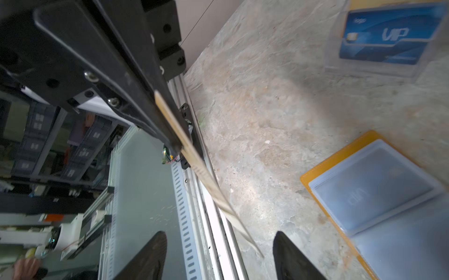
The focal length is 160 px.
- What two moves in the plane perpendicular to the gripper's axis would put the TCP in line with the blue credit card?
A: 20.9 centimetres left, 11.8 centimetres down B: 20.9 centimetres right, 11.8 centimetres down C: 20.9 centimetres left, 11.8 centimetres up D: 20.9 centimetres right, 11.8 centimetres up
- D
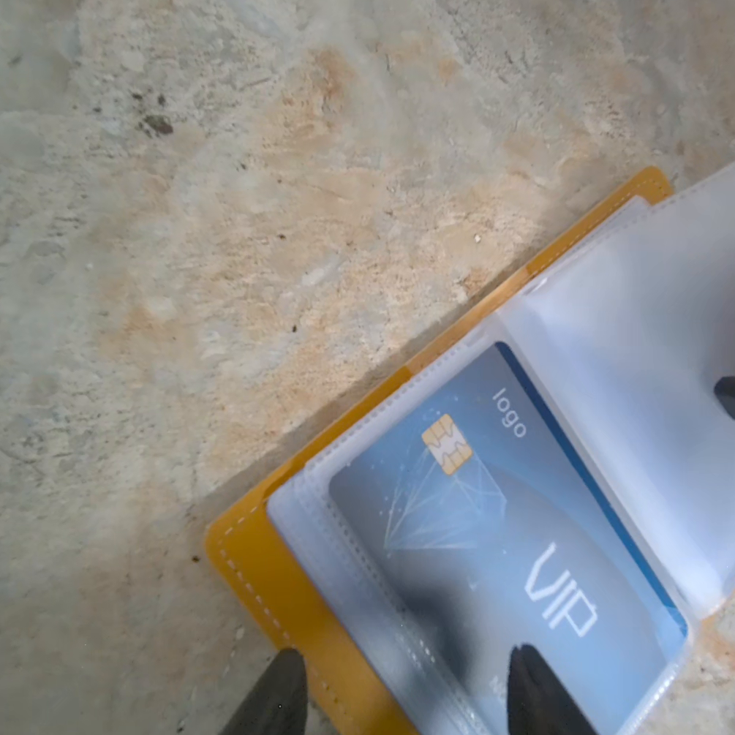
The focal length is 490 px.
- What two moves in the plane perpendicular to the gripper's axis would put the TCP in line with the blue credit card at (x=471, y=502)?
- 1.6 centimetres right, 1.6 centimetres up.
